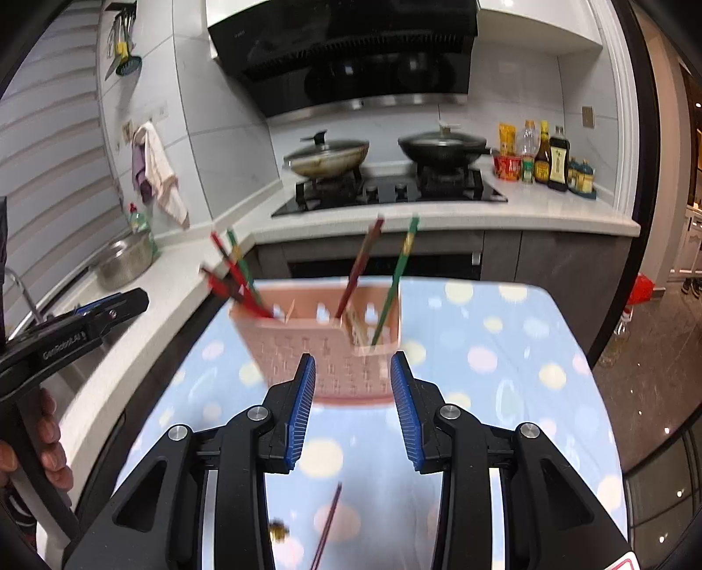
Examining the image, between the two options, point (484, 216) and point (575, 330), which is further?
point (575, 330)

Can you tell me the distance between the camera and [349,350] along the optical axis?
0.268 metres

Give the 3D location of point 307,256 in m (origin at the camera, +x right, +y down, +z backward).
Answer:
(-0.135, -0.115, -0.807)

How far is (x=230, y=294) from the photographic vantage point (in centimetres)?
23.4

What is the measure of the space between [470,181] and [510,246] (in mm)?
303

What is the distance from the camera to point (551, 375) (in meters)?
0.300

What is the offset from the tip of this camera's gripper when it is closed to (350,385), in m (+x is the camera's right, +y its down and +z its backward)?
(-0.004, 0.069, -0.177)

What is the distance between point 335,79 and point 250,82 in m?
0.348

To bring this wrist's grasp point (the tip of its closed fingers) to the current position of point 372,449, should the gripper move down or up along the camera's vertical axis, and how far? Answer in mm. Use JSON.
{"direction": "down", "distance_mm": 140}

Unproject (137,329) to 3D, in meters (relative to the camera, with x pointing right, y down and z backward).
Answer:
(-0.447, 0.072, -0.432)

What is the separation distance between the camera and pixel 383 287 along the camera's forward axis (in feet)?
0.948

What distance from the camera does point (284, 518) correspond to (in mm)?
210

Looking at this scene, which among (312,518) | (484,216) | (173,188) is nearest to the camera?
(312,518)

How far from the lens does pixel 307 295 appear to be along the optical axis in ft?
1.024

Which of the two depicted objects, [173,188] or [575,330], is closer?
[173,188]

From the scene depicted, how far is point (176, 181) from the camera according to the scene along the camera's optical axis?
696 millimetres

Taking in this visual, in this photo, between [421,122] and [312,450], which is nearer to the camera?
[312,450]

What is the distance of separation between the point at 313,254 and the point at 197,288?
1.189 feet

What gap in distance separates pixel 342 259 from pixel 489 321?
1.601 feet

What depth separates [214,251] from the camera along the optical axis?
69.3 centimetres

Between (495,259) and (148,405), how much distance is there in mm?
926

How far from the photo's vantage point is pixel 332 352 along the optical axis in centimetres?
27.1

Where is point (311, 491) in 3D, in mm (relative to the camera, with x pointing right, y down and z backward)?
(-45, 215, -238)

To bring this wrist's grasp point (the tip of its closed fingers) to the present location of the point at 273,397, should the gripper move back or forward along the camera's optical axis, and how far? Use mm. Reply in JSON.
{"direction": "back", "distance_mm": 45}

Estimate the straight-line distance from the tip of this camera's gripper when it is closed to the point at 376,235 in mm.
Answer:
156

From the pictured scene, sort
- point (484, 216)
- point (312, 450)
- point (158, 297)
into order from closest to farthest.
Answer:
point (312, 450) → point (158, 297) → point (484, 216)

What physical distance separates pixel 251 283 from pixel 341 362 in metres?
0.145
